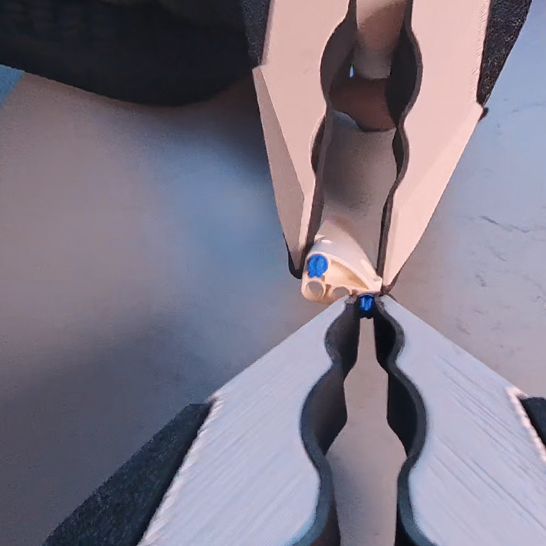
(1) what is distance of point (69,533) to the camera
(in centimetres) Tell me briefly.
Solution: Relative to the camera, point (69,533) sits at a depth of 7.3 cm.
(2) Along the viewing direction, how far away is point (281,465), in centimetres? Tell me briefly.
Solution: The camera sees point (281,465) at a depth of 8.0 cm.
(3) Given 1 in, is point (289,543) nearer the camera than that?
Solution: No
